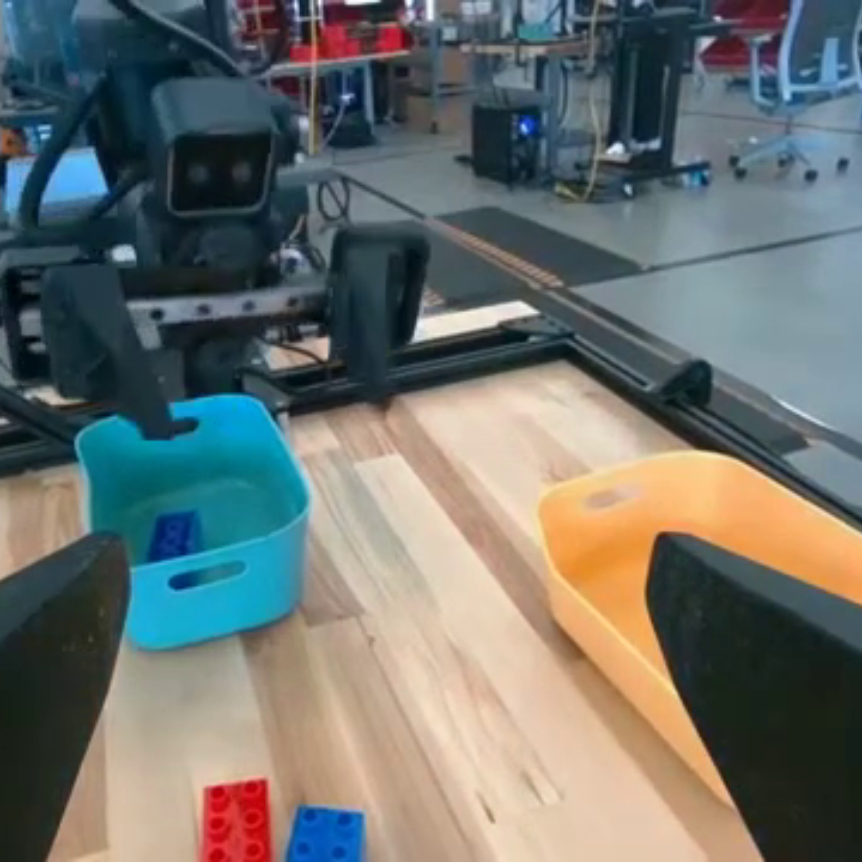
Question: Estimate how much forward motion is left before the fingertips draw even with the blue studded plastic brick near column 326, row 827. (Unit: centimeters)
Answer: Roughly 17.7 cm.

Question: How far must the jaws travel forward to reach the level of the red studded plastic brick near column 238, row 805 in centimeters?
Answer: Roughly 19.3 cm.

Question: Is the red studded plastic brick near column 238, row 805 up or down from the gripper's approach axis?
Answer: Down.

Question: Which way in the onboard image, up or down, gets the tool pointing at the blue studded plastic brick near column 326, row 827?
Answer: Down.

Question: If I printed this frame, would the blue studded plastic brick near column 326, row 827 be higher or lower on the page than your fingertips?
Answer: Lower.

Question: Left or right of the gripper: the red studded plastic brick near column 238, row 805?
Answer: Left.

